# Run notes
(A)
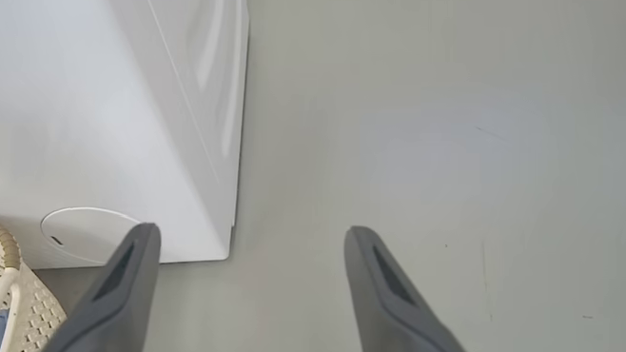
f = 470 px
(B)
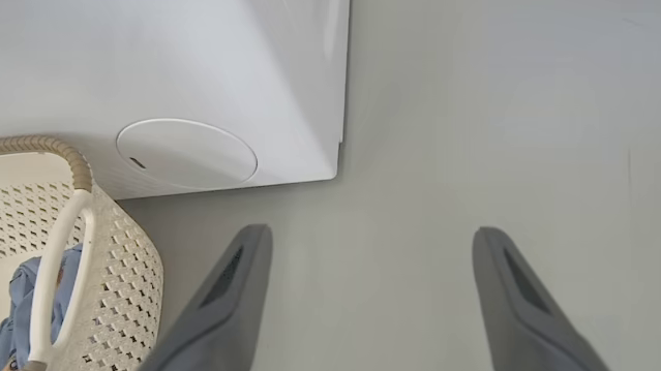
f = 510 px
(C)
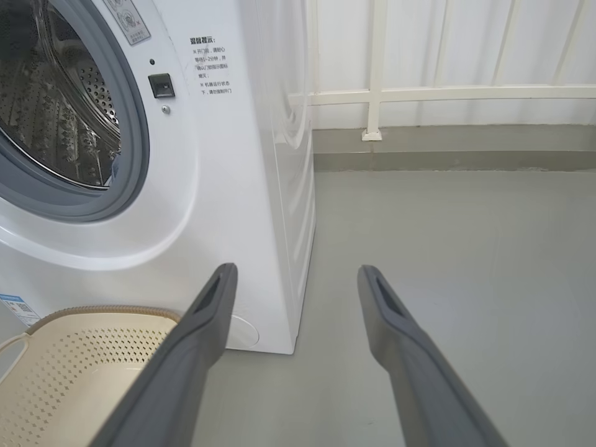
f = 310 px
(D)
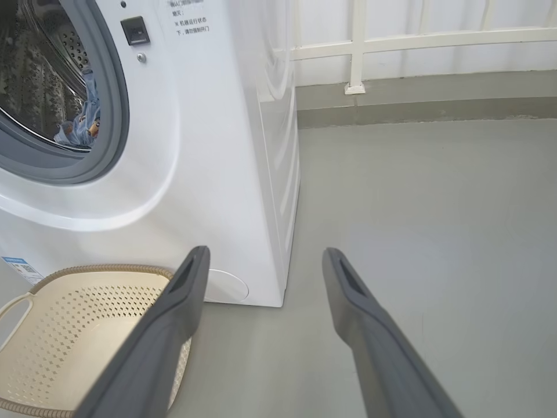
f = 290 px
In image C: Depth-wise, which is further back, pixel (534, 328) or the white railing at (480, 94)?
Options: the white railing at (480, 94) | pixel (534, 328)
the white railing at (480, 94)
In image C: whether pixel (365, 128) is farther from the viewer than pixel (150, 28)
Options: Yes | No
Yes
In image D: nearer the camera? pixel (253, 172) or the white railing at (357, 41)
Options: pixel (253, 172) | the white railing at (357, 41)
pixel (253, 172)
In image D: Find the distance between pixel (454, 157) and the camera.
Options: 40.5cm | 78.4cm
78.4cm
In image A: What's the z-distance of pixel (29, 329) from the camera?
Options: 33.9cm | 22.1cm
33.9cm
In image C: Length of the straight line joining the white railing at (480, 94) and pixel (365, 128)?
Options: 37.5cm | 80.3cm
37.5cm
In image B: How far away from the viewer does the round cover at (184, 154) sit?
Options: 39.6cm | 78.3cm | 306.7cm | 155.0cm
39.6cm
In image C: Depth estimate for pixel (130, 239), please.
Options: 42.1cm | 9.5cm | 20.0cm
42.1cm
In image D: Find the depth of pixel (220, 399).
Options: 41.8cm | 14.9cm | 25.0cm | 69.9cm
41.8cm
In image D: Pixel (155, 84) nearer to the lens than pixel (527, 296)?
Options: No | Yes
Yes
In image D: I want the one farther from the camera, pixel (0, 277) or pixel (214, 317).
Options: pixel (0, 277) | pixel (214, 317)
pixel (0, 277)
